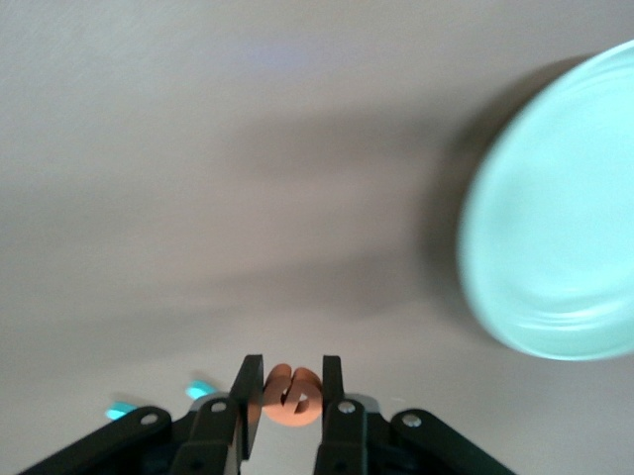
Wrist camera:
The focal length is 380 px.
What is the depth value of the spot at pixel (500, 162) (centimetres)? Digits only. 21.6
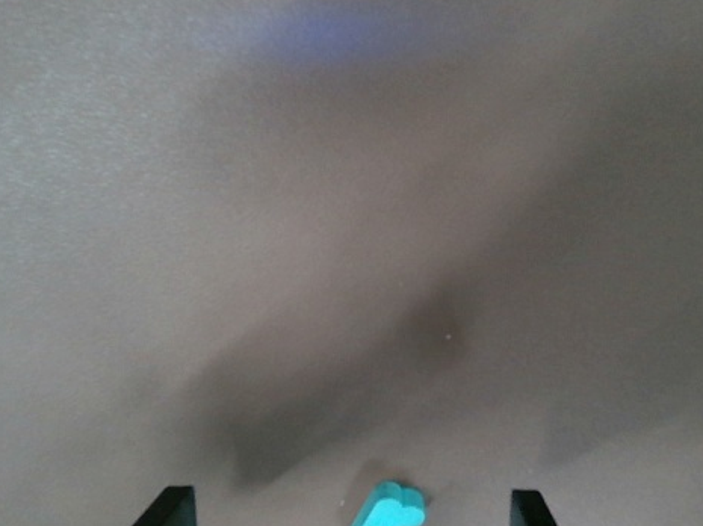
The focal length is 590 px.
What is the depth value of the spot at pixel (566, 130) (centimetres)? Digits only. 14.2
